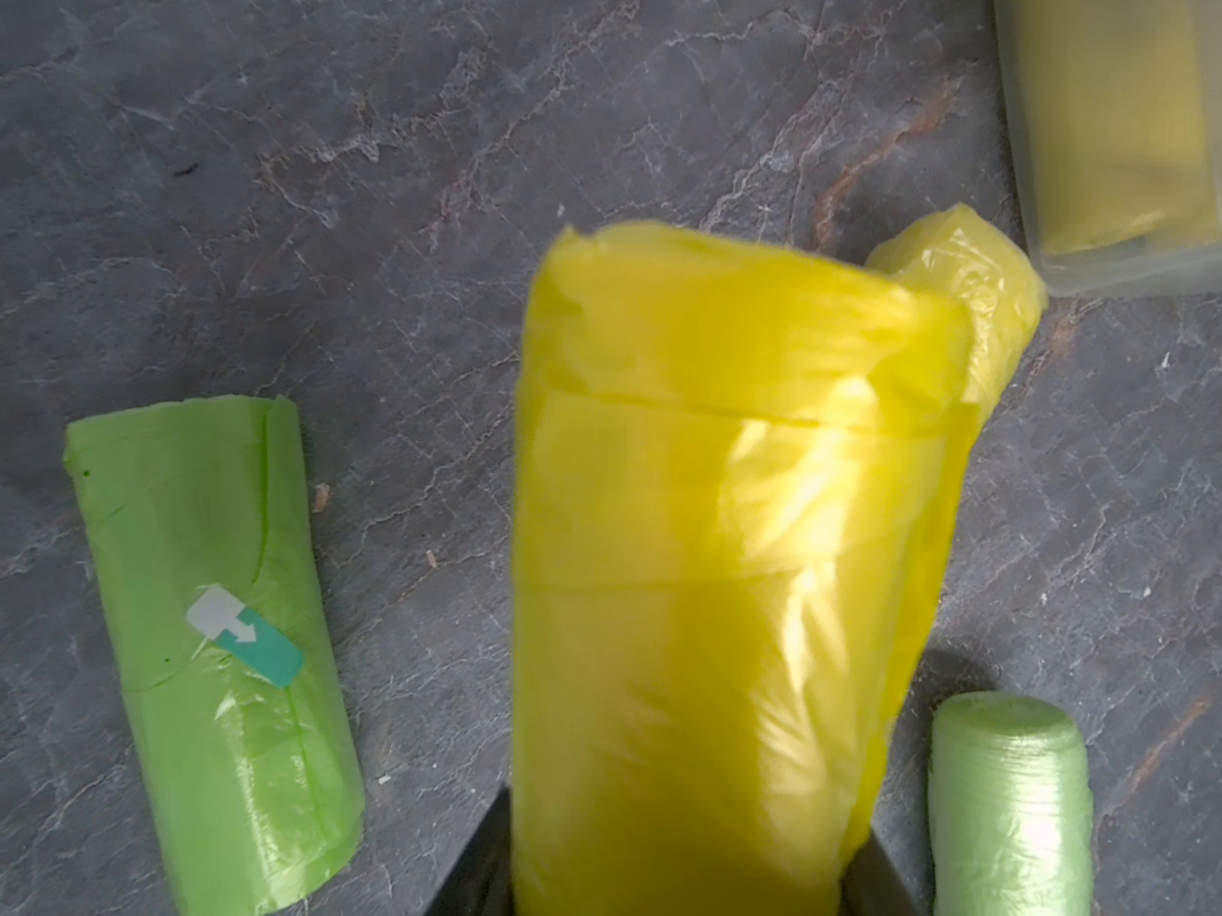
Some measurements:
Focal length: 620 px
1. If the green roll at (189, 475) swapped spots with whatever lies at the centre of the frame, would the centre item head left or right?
Left.
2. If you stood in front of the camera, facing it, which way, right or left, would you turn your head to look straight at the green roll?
Right.
